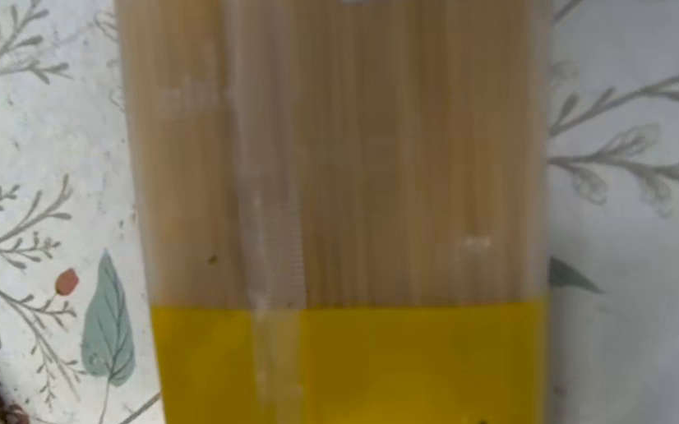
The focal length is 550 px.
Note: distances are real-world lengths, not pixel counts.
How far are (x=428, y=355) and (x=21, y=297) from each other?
0.118 meters

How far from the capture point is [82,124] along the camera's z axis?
0.140m

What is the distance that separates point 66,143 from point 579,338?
128mm

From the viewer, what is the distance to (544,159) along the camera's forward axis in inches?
4.16

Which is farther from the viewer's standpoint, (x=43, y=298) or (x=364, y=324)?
(x=43, y=298)

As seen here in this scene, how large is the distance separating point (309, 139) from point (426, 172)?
20 mm

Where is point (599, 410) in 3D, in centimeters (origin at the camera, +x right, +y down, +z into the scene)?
(5.3, 3.9, 11.1)

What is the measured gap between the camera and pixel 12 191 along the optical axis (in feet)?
0.481

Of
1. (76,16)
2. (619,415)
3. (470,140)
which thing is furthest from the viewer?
(76,16)

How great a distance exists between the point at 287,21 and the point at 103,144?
2.67 inches

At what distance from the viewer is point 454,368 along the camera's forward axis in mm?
90

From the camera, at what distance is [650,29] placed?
4.25 inches

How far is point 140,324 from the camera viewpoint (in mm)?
139

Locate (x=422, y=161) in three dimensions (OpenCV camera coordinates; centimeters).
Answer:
(1.3, -0.7, 9.0)

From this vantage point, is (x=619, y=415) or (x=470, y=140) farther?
(x=619, y=415)

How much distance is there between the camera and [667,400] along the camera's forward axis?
108 millimetres

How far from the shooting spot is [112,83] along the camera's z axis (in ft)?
0.449

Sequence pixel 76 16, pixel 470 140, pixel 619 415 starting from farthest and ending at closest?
1. pixel 76 16
2. pixel 619 415
3. pixel 470 140

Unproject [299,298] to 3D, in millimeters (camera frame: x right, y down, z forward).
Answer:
(-7, 15, 95)

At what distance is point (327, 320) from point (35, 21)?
106 millimetres

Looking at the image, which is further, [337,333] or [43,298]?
[43,298]

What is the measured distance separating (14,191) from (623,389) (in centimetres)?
15.4

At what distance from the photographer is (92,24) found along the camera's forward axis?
0.451 ft
